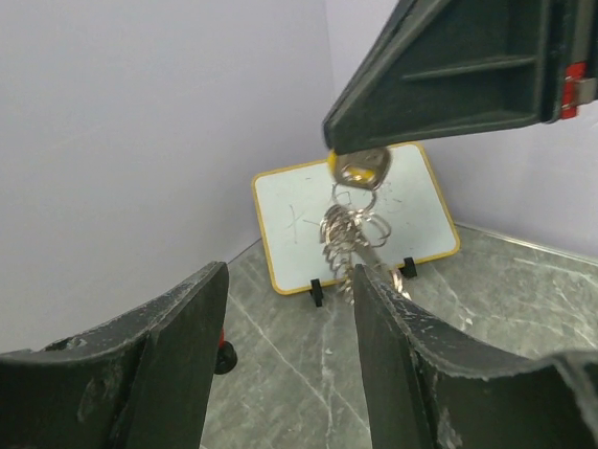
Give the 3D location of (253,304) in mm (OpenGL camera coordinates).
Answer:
(-71, -125, -645)

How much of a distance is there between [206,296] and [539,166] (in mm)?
661

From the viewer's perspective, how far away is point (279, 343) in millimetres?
571

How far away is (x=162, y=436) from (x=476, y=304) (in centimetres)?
56.1

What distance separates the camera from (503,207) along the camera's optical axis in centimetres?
70.7

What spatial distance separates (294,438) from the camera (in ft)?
1.502

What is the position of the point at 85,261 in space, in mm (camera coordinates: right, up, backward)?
(-294, -50, -564)

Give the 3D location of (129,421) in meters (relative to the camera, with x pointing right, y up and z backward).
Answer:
(-0.031, -0.036, -0.074)

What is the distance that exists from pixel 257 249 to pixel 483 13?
64.2cm

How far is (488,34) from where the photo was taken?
0.501ft

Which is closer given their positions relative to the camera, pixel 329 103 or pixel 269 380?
pixel 269 380

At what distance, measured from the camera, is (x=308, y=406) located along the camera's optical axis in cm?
48.6

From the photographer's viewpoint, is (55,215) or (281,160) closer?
(55,215)

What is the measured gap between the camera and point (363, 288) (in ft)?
0.430

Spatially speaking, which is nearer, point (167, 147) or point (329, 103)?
point (167, 147)

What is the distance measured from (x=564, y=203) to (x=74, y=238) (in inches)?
28.54

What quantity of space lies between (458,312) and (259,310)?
0.290m

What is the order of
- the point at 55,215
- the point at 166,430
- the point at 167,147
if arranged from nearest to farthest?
the point at 166,430 → the point at 55,215 → the point at 167,147

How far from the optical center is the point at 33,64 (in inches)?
17.81

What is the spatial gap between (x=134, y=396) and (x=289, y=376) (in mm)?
477

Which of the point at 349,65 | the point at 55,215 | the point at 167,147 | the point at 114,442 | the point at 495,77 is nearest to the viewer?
the point at 114,442

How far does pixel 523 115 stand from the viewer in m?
0.156

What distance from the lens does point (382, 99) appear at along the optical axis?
154mm
